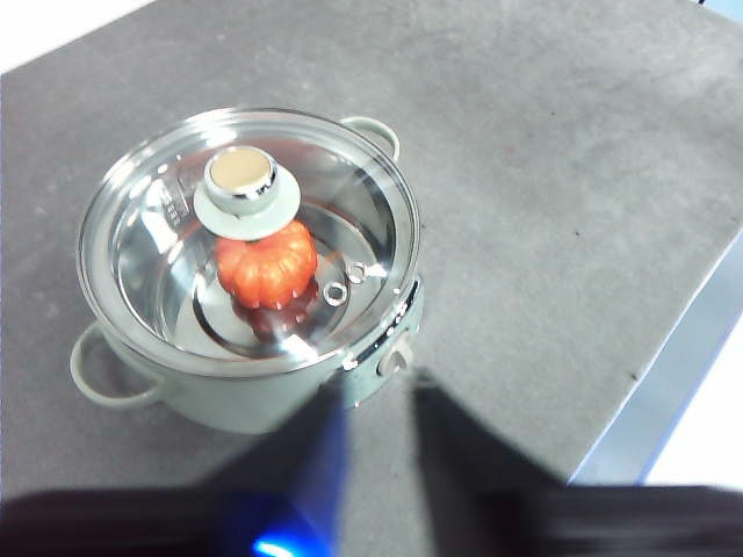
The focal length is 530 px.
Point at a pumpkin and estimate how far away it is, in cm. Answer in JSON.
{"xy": [267, 272], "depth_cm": 39.7}
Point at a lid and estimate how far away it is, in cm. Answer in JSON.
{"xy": [217, 188], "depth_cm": 33.2}
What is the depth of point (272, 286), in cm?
40.4
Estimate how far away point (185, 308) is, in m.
0.456
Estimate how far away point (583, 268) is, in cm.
53.9
